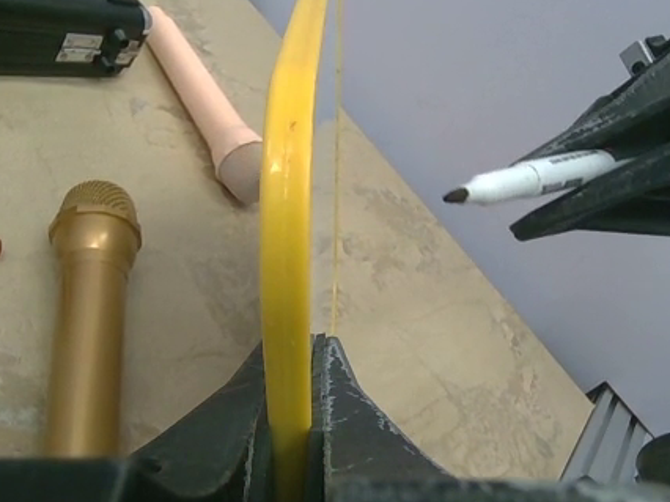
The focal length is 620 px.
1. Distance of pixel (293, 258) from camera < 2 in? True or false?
false
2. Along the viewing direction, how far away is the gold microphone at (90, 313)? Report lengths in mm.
301 mm
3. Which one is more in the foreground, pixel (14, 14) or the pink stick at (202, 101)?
pixel (14, 14)
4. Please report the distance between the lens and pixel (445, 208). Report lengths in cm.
77 cm
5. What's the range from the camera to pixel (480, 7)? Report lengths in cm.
70 cm
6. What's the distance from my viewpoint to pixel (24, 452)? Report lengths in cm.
27 cm
